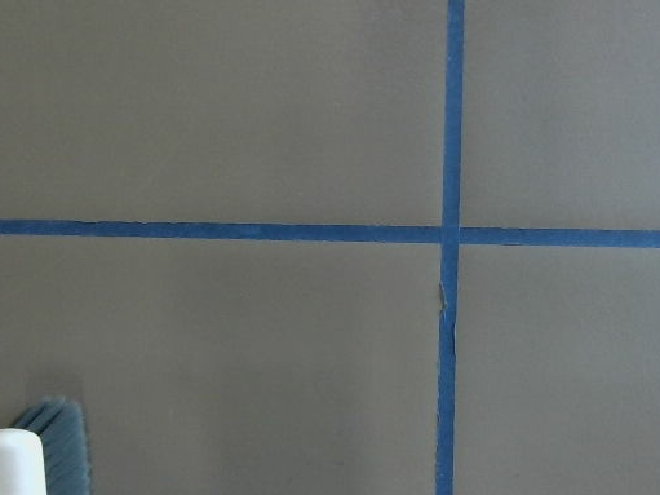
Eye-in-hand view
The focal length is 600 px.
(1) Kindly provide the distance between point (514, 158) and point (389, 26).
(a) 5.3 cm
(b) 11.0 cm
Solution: (b)
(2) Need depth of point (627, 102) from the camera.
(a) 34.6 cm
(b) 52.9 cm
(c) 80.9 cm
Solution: (a)
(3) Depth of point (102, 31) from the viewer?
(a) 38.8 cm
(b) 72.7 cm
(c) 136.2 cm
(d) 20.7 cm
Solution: (a)
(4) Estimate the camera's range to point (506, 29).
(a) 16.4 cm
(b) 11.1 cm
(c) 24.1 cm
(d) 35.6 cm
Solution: (d)
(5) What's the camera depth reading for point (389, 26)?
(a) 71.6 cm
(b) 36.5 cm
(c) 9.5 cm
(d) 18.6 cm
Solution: (b)
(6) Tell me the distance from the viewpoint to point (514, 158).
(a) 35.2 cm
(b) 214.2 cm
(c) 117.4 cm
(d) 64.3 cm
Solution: (a)
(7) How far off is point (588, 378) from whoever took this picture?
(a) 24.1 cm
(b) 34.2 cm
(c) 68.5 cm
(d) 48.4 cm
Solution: (b)
